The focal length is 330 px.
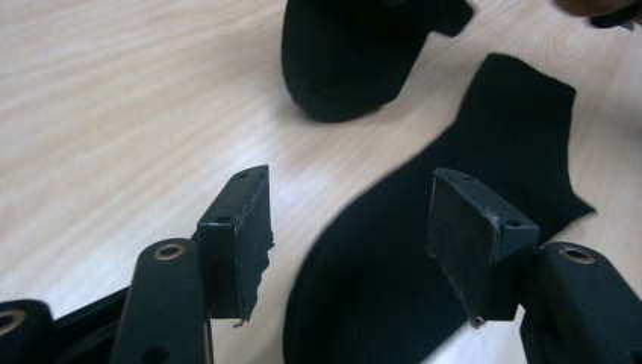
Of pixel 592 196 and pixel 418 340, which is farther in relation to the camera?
pixel 592 196

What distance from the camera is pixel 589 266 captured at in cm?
6.2

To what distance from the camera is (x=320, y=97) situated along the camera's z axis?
0.177 m

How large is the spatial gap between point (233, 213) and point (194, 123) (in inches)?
4.77

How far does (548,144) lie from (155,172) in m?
0.233

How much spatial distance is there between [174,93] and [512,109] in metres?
0.216

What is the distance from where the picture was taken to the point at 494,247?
0.071 m

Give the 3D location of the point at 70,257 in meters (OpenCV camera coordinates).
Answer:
(-0.100, 0.030, 0.130)

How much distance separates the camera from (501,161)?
0.195 meters

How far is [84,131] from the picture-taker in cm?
16.3

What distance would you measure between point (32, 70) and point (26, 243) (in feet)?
0.347

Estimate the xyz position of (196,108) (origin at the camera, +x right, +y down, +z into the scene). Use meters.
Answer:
(-0.070, -0.042, 0.184)

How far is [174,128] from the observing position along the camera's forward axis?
17.4 centimetres

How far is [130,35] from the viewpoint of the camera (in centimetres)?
20.8

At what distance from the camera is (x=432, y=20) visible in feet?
0.513

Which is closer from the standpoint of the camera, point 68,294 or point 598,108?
point 68,294

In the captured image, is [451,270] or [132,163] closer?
[451,270]
